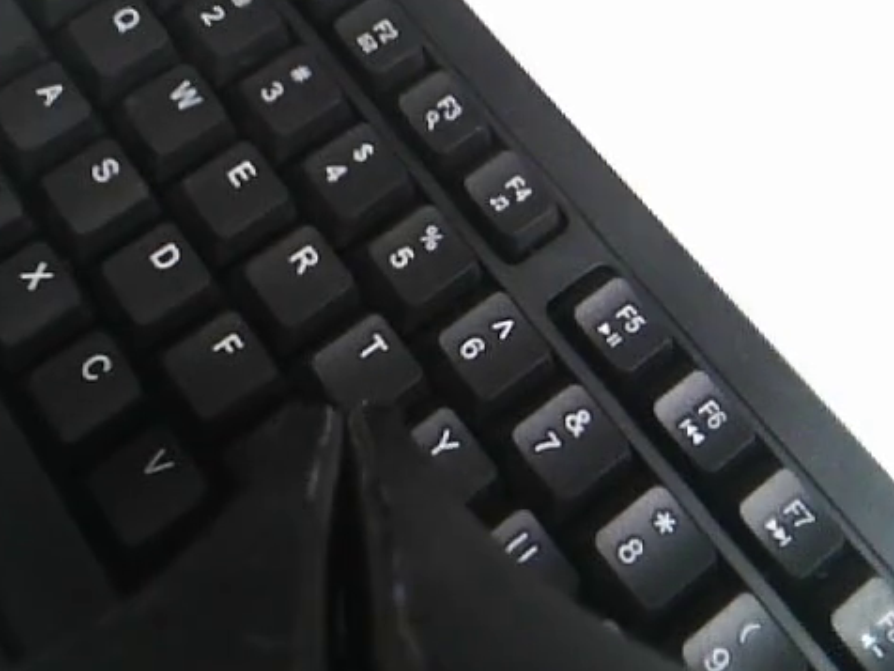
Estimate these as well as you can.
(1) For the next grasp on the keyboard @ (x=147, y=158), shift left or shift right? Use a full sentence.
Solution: Compared with the jaws, the keyboard @ (x=147, y=158) is off to the left.
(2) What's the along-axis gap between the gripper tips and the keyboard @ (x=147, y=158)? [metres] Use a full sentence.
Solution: Only counting the approach direction, the keyboard @ (x=147, y=158) is forward of the fingertip plane by 0.056m.
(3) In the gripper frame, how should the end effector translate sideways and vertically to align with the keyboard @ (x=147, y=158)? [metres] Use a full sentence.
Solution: Aligning the claw with the keyboard @ (x=147, y=158) in the gripper frame takes 0.033m to the left and 0.035m up.
